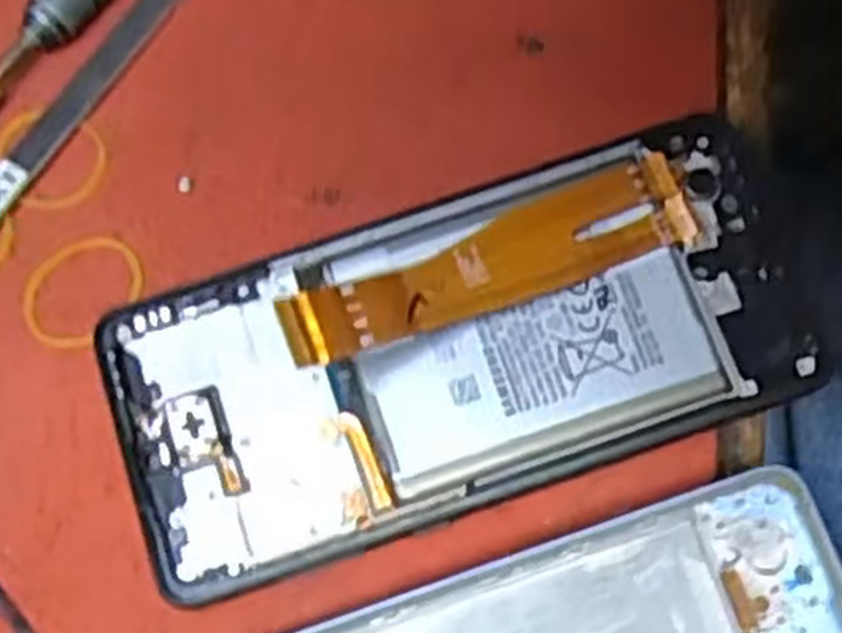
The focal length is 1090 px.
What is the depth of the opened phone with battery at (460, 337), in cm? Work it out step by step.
Edges: (128, 471), (783, 249)
Physical size: about 15.6 cm
Size in the image = sqrt((783 - 128)^2 + (471 - 249)^2) = 692 px
Depth = focal length * physical size / size in the image = 1090 * 15.6 / 692 = 24.6 cm
